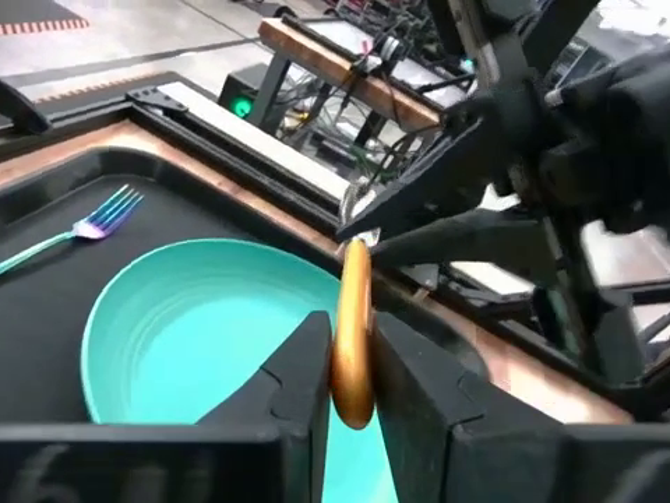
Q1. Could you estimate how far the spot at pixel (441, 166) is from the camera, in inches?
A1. 7.4 inches

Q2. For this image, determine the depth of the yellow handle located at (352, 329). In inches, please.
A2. 4.0 inches

